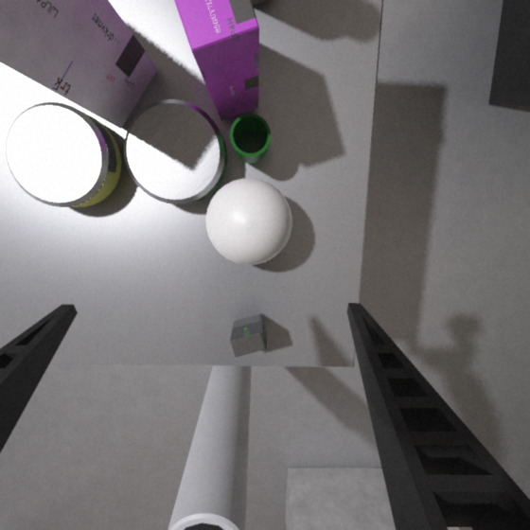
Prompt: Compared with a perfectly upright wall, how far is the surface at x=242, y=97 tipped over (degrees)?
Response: 0

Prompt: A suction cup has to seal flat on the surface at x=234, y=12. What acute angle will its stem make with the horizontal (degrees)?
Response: 90

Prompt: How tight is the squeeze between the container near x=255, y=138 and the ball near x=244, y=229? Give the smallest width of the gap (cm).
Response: 1.6

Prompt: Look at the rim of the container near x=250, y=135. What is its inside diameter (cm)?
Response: 2.8

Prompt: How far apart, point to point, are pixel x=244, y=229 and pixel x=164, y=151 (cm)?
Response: 9.9

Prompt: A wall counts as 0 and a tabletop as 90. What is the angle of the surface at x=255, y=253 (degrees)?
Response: 48

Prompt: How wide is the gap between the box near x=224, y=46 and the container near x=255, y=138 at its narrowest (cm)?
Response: 1.4

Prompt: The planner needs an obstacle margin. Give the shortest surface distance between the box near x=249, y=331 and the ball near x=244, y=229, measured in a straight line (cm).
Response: 5.9

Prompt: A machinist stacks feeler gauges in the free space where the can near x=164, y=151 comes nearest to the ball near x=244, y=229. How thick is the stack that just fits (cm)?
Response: 0.6

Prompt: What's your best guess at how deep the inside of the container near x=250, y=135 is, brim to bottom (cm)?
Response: 4.8

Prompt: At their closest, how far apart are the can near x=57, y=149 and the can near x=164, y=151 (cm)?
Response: 1.3

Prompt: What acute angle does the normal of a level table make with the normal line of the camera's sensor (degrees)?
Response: 11

